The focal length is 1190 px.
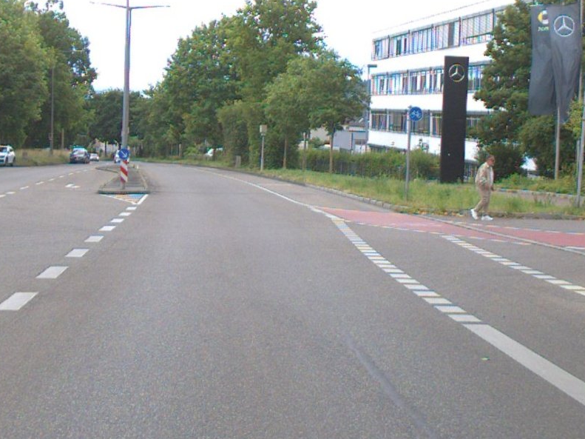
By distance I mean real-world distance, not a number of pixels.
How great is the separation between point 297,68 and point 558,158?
2131cm

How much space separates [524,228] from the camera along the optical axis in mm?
25910

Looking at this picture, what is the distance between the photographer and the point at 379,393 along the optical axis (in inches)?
305

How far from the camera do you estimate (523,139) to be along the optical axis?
54103mm

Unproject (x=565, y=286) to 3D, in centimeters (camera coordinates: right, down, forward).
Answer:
(323, 75, 1445)

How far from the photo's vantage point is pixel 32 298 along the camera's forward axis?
1225 centimetres

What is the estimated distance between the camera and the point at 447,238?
22.9 meters

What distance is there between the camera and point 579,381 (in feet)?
27.1

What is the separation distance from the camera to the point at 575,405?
7.45 metres

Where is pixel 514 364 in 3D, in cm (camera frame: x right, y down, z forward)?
(161, 100, 886)

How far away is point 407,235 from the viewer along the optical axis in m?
24.1

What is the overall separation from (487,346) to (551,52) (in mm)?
40935

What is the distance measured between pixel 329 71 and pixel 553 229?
34.0 meters

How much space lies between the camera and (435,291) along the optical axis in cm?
1364

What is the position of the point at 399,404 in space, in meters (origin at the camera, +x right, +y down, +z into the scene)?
(0.65, 1.07, 7.43)
